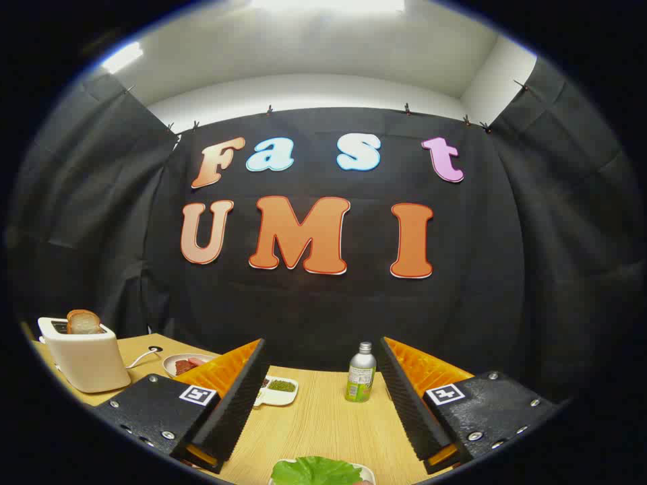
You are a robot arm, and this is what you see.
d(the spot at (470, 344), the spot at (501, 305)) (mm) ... 221
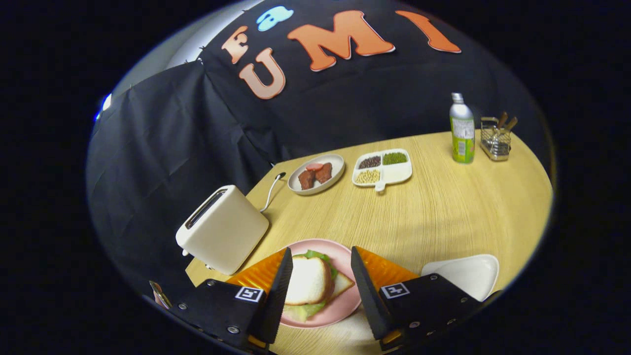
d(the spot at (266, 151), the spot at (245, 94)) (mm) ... 485
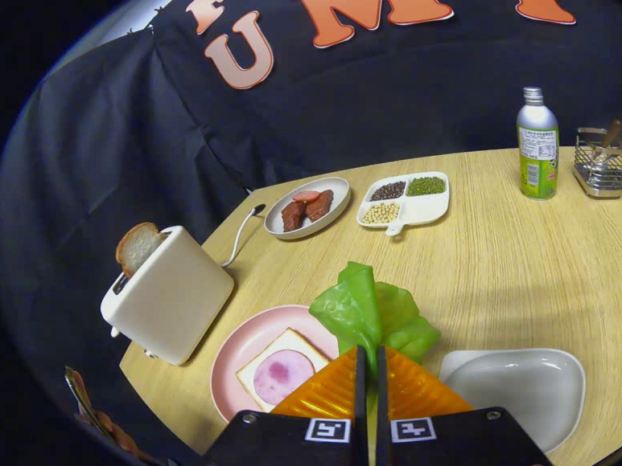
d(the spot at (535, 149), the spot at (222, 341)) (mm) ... 559
